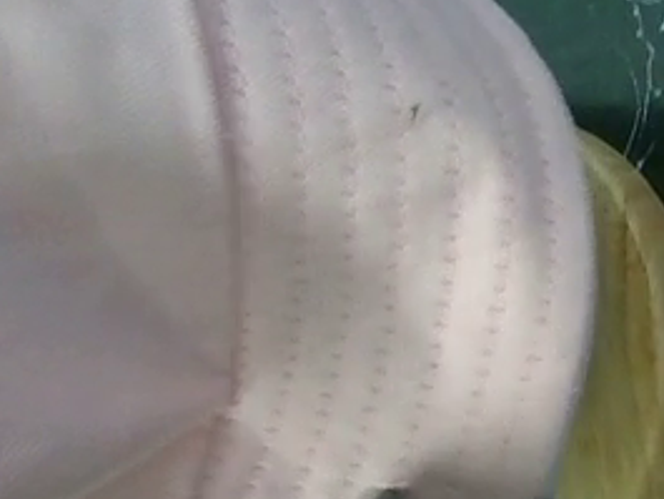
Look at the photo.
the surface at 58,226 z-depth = 5.3 inches
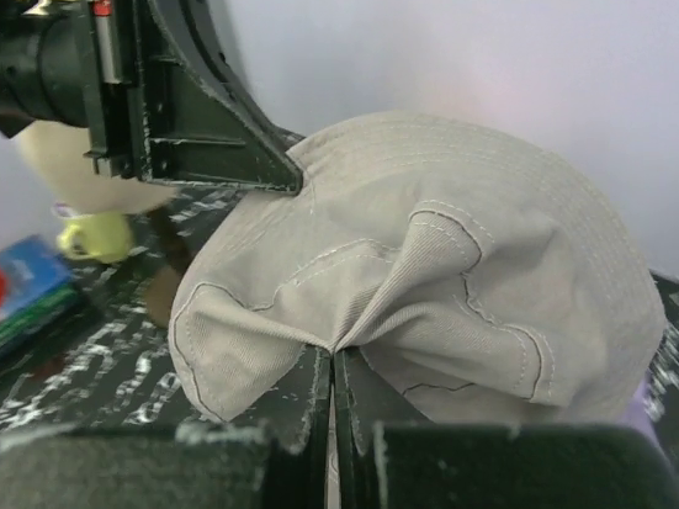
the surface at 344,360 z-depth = 4.4 inches
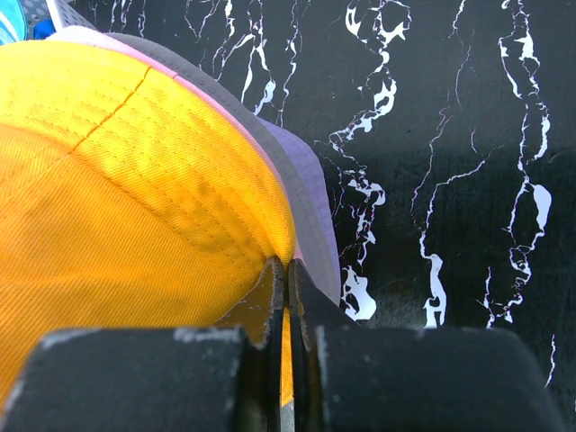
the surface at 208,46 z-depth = 14.0 inches
